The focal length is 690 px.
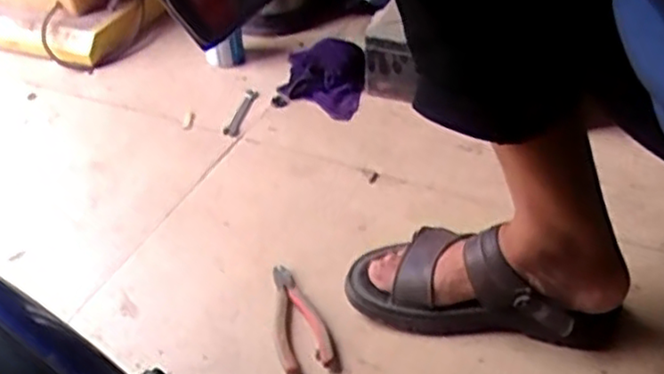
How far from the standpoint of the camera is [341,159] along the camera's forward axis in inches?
38.43

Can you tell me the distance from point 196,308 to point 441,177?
1.208 ft

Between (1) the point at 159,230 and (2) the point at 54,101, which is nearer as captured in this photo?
(1) the point at 159,230

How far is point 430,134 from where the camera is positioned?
1007mm

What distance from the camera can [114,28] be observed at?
125.7cm

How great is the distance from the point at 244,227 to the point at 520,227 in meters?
0.368

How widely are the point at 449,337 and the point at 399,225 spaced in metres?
0.174

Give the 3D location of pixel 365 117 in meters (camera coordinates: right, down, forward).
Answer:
(0.051, -0.107, 1.064)

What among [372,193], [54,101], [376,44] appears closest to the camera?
[372,193]

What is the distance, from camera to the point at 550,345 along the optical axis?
0.714m

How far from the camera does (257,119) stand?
1.070 m

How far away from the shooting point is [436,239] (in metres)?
0.758

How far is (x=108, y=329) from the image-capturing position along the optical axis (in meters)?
0.760

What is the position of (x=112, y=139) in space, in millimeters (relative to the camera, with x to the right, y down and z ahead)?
(-330, -72, 1041)

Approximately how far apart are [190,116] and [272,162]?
19.5 cm

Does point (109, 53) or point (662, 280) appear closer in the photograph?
point (662, 280)

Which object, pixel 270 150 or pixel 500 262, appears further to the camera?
pixel 270 150

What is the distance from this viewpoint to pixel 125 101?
3.693 feet

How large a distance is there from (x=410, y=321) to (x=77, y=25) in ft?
2.913

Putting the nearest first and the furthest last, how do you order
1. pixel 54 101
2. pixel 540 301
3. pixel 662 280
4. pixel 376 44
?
pixel 540 301, pixel 662 280, pixel 376 44, pixel 54 101

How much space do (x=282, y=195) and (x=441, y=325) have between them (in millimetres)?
296

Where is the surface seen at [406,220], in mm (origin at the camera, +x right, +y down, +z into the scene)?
(93, 42, 865)

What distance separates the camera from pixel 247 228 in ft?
2.885
